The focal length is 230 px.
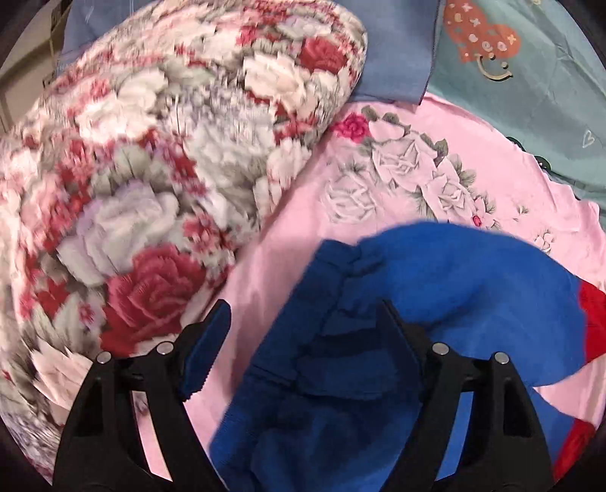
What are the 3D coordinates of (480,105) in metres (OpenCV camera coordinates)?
(0.360, -0.275, 0.305)

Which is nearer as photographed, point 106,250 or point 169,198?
point 106,250

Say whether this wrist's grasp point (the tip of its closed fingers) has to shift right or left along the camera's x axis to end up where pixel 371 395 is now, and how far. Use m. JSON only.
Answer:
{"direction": "right", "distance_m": 0.037}

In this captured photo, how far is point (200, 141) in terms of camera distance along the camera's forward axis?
5.02 inches

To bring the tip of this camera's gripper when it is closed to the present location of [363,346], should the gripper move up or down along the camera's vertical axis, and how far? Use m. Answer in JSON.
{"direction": "down", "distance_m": 0.024}

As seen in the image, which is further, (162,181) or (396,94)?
(396,94)

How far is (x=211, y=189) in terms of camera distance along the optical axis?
0.13 meters

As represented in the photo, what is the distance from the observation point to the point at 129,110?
11.2 centimetres

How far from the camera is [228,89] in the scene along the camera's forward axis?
144mm

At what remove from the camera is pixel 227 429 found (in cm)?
10.5

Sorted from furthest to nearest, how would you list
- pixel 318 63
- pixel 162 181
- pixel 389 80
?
pixel 389 80 → pixel 318 63 → pixel 162 181

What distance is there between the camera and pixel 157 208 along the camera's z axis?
10.9 centimetres

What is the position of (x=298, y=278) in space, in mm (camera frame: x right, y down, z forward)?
(-3, 30, 185)

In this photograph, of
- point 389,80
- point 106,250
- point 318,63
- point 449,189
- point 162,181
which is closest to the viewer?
point 106,250

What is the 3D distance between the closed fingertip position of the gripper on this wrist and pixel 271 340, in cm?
3.6

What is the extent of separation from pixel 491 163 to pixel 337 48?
0.913 ft

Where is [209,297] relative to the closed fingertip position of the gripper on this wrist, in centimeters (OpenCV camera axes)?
(-6.9, 0.7, 2.9)

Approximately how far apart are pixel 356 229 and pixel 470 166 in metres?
0.21

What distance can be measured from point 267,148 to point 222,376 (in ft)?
0.56

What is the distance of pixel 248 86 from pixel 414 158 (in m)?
0.21

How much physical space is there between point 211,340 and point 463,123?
452 millimetres

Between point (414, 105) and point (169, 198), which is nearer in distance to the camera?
point (169, 198)

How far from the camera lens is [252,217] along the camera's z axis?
6.43 inches

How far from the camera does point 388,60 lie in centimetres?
27.1

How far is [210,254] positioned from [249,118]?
0.10 meters

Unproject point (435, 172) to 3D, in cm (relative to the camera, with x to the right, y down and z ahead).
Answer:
(16.2, -8.4, 24.1)

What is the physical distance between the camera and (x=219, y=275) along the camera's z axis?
15.9 cm
